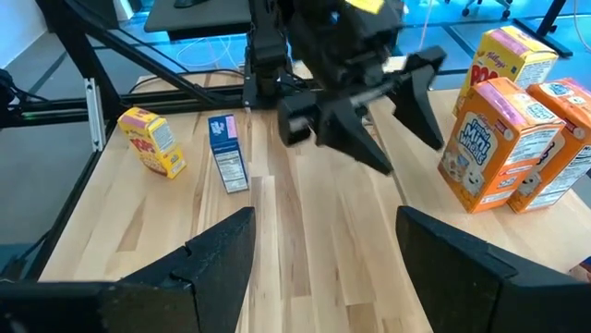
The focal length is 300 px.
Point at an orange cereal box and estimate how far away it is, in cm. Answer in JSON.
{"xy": [563, 166], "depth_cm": 26.7}
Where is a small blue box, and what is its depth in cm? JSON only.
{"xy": [224, 143], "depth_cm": 46.1}
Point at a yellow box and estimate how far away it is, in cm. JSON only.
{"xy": [512, 56], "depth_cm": 32.9}
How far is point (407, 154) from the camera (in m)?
0.393
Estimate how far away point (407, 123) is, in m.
0.306
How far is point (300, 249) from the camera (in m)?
0.466
